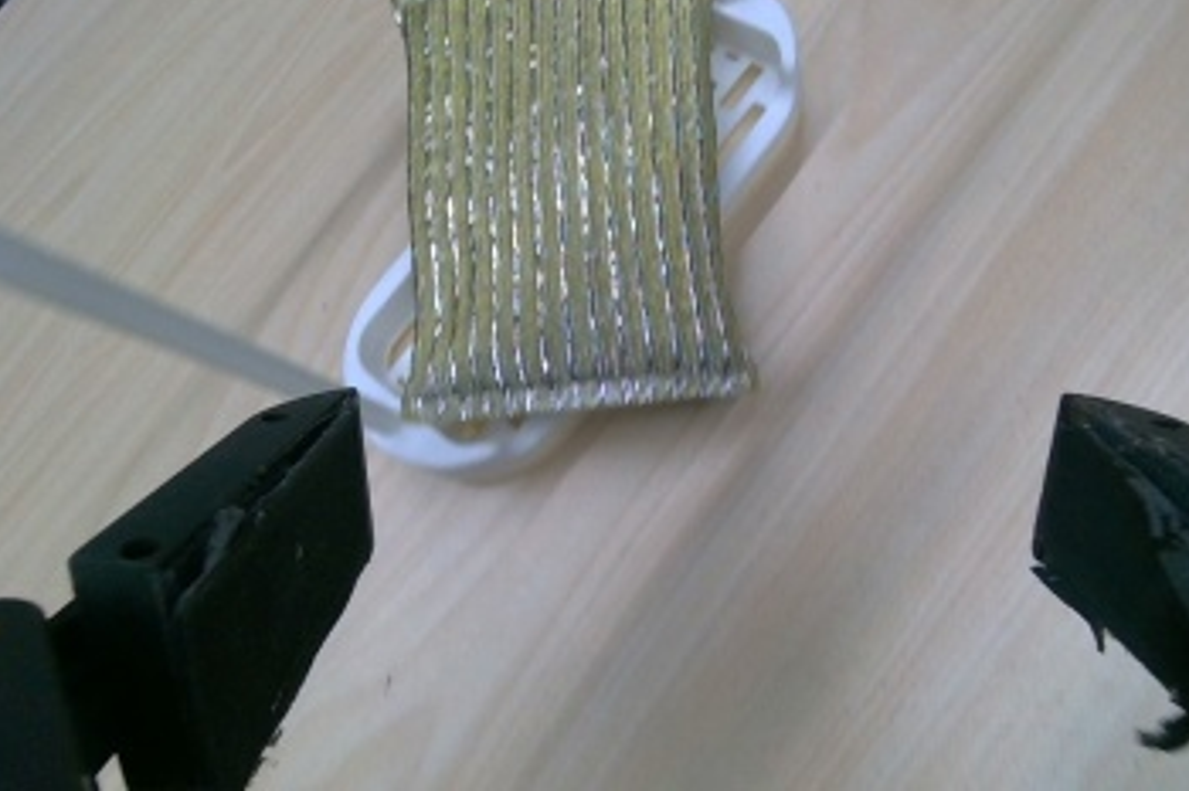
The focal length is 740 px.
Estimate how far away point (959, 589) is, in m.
0.180
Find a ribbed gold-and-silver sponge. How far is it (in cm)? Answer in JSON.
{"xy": [572, 303], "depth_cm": 18.5}
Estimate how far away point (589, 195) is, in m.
0.191
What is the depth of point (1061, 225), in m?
0.198
